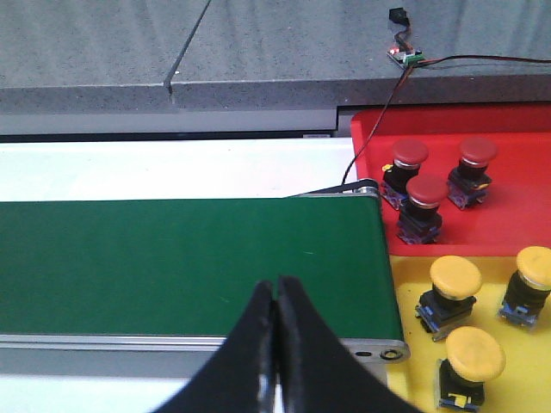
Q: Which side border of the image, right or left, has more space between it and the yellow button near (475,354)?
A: Left
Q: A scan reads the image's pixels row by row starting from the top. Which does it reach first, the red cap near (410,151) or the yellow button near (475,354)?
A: The red cap
